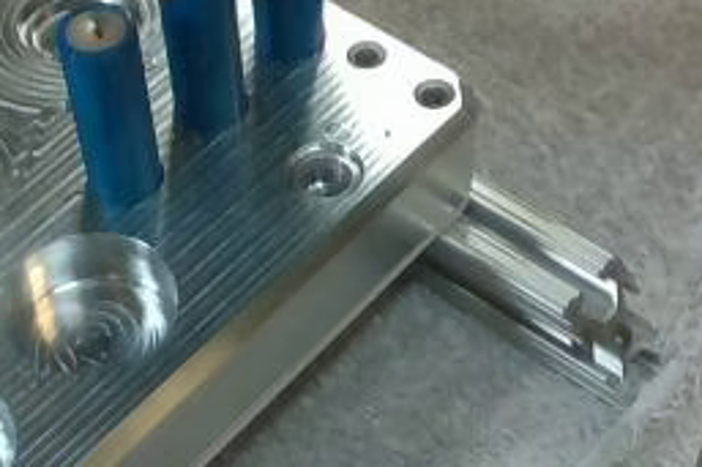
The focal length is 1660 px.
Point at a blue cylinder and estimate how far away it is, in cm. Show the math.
Pixel: (96, 34)
Edge pixels: (90, 7), (134, 204)
Span in the image = sqrt((134 - 90)**2 + (204 - 7)**2) = 202 px
Physical span ~ 4.6 cm
Depth = focal length * physical span / span in the image = 1660 * 4.6 / 202 = 37.8 cm
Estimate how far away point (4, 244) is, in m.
0.380
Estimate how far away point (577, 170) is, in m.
0.461
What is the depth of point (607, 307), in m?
0.414
